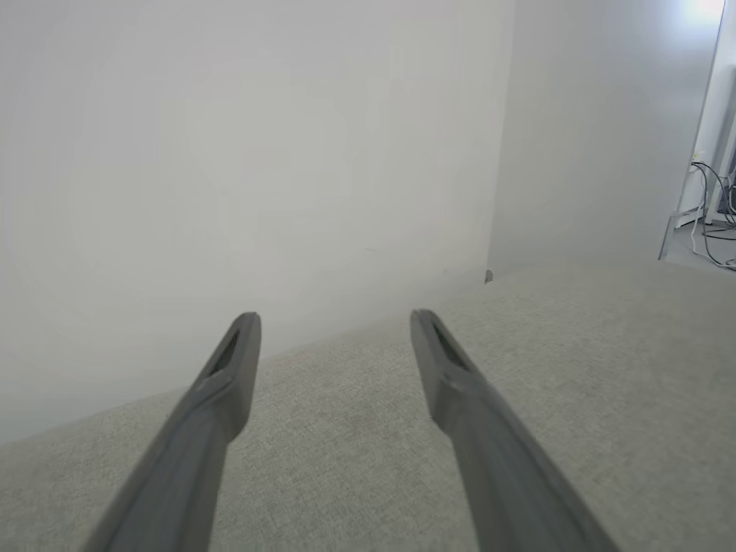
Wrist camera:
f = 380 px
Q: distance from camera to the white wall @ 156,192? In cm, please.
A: In this image, the depth of the white wall @ 156,192 is roughly 36.0 centimetres.
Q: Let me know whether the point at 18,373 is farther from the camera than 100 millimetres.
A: Yes.
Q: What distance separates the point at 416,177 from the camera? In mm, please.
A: The point at 416,177 is at a depth of 562 millimetres.
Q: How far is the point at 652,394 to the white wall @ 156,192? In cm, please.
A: The point at 652,394 and the white wall @ 156,192 sit about 43.9 centimetres from each other.
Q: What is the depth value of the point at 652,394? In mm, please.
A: From the viewpoint of this photo, the point at 652,394 is 252 millimetres away.
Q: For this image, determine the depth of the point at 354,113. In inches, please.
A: In this image, the depth of the point at 354,113 is roughly 18.4 inches.
